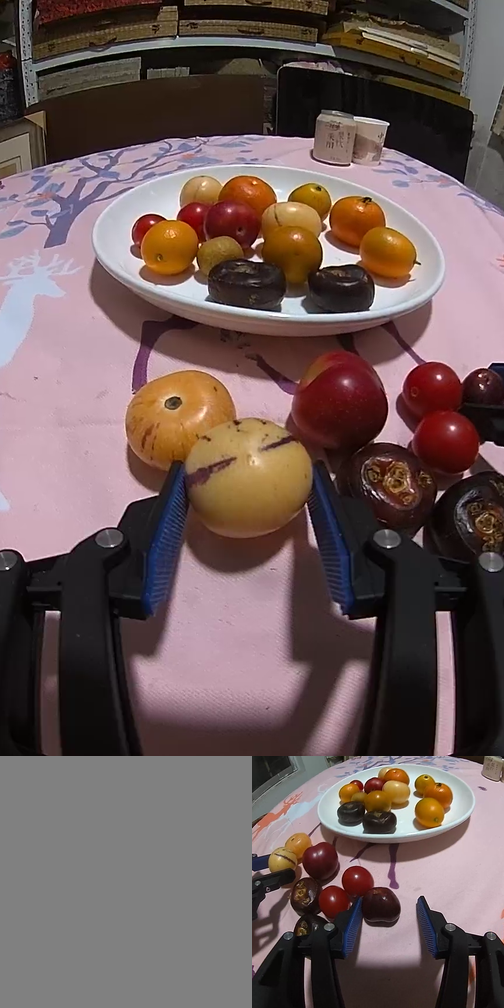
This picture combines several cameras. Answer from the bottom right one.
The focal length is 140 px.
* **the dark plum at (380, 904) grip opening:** 3.1 centimetres
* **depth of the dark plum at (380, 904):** 10.6 centimetres
